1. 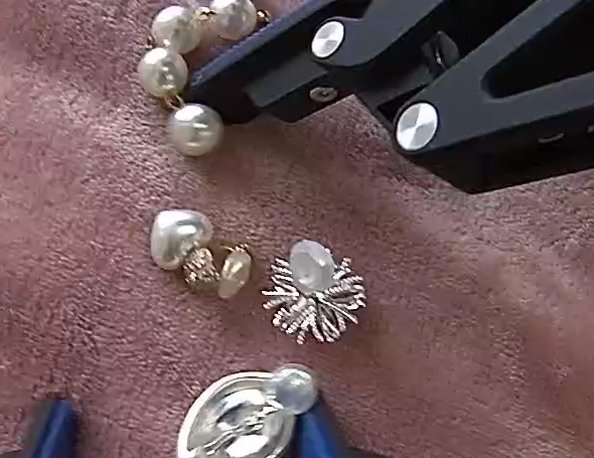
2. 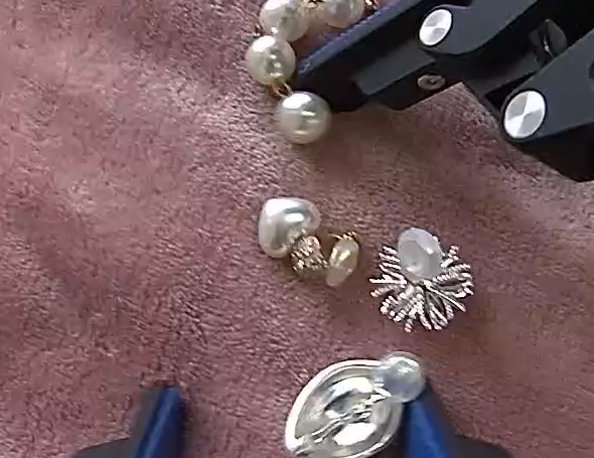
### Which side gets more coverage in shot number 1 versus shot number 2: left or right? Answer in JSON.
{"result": "right"}

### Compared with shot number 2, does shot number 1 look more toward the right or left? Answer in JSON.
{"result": "right"}

